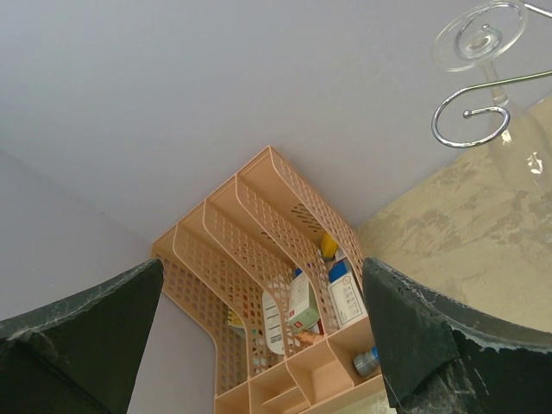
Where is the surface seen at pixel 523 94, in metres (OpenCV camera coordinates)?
(0.435, -0.206, 0.592)

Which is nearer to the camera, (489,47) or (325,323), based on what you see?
(489,47)

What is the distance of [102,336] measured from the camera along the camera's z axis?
0.10 metres

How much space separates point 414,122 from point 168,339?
585 millimetres

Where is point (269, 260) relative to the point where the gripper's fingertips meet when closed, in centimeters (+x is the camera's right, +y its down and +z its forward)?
(-1.4, 7.9, 53.9)

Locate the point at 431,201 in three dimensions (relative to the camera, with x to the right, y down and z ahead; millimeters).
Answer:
(285, -16, 628)

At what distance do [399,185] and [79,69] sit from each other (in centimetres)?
59.1

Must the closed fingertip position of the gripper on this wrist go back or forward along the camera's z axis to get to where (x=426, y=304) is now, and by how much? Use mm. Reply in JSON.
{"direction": "back", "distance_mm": 56}

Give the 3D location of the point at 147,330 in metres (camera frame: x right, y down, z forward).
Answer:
(-0.053, 0.048, 0.132)

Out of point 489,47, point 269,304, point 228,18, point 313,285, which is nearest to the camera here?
point 489,47

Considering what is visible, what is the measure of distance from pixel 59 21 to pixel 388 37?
0.47 meters

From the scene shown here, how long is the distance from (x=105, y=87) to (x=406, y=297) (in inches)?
21.62

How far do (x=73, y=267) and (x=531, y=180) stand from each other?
2.413 feet

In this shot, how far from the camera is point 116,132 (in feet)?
1.80

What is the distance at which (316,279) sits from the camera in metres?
0.62

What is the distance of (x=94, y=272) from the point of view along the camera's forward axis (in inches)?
21.57

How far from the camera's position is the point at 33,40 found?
45.7 centimetres

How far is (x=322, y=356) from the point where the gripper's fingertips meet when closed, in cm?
43.8

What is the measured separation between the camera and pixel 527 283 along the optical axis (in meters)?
0.45

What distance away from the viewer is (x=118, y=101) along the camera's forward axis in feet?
1.71

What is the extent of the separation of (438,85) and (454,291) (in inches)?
13.43

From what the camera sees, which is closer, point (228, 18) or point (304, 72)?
point (228, 18)

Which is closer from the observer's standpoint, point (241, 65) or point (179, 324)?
point (241, 65)

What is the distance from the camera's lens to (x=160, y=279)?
147mm

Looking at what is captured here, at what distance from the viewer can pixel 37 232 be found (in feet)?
1.67

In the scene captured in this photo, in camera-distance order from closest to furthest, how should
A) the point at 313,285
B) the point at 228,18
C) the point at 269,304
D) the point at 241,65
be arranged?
the point at 228,18, the point at 241,65, the point at 313,285, the point at 269,304

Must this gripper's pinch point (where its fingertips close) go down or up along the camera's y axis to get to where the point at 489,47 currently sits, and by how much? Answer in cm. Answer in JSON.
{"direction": "up", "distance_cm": 15.6}
